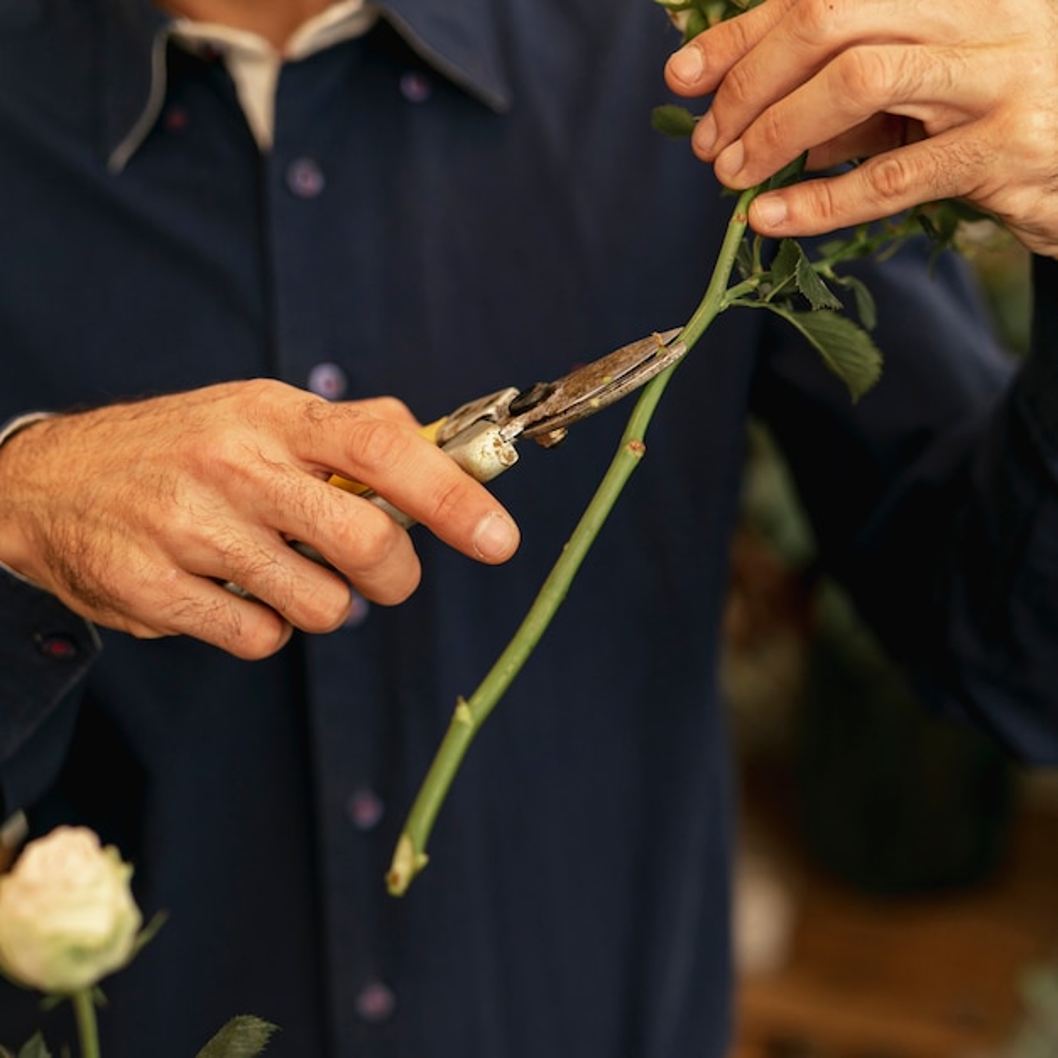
The estimated length of the green leaf @ (x=839, y=345) is 5 cm.
The green stem @ (x=553, y=583) lies at roughly 73 cm from the camera.
The distance from the camera to the pruning shears @ (x=526, y=416) is 75 cm.
From the viewpoint of this photo, the green leaf @ (x=839, y=345) is 79 cm away.
